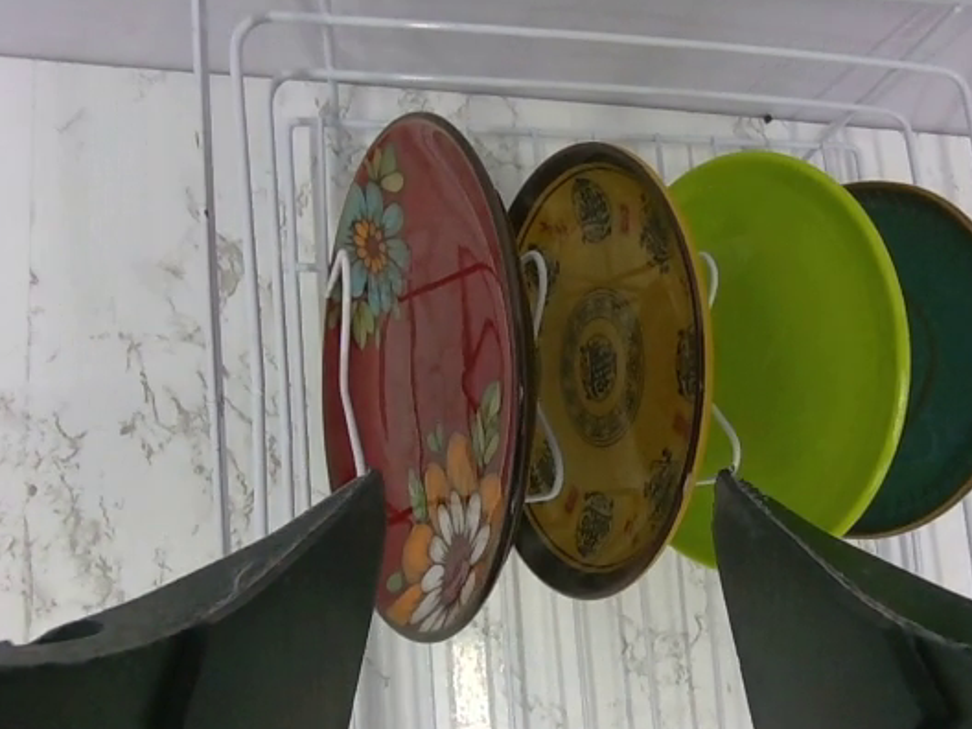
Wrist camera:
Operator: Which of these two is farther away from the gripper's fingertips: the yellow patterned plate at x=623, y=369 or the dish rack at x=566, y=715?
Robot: dish rack
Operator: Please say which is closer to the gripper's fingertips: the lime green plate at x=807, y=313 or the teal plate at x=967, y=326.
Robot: lime green plate
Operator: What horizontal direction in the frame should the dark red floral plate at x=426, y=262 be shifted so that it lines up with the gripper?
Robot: right
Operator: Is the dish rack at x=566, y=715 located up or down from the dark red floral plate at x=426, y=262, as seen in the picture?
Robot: down
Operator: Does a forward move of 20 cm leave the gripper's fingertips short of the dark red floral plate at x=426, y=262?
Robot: Nope.
